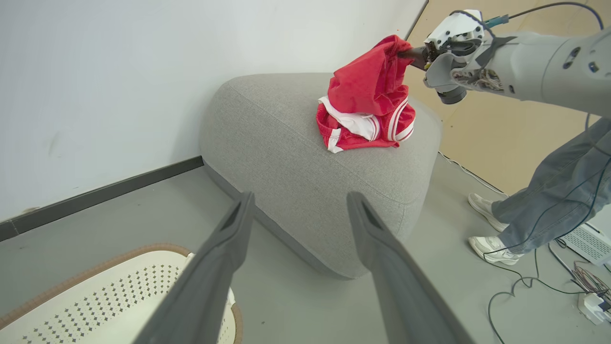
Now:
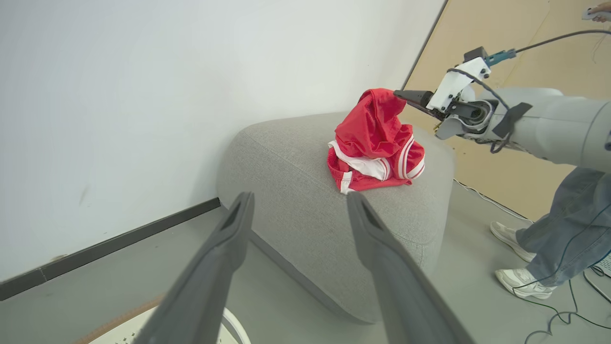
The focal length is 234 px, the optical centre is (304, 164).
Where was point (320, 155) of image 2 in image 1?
[308, 112]
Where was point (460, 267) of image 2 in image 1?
[437, 232]
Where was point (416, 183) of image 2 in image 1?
[403, 146]
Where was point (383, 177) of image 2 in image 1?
[371, 138]
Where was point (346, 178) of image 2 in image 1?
[334, 135]
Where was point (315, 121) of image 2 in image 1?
[304, 79]
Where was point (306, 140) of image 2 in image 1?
[294, 96]
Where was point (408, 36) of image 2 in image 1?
out of view
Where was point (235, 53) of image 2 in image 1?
out of view
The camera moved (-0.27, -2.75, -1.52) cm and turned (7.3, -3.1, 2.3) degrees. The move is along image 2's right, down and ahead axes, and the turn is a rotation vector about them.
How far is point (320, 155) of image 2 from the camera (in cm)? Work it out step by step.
Same point in image 1: (308, 112)
Lens distortion: small
With the camera's turn undone = (308, 112) rotated by (-7.3, 3.1, -2.3) degrees = (319, 142)
Disparity in y = 142 - 155 = -13 px
Pixels from centre = 142 - 164 = -22 px
Depth = (focal length · move down - pixels from centre · move ahead) / disparity = (234 · (-2.75) - (-22) · (-1.52)) / (-13) = (-643.5 - 33.44) / (-13) = -676.94 / (-13) = 52.1 cm
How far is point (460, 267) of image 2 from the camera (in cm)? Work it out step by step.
Same point in image 1: (437, 232)
Lens distortion: small
With the camera's turn undone = (437, 232) rotated by (-7.3, 3.1, -2.3) degrees = (465, 263)
Disparity in x = 465 - 460 = 5 px, too small to triangulate
Depth by eye ≈ 86.7 cm
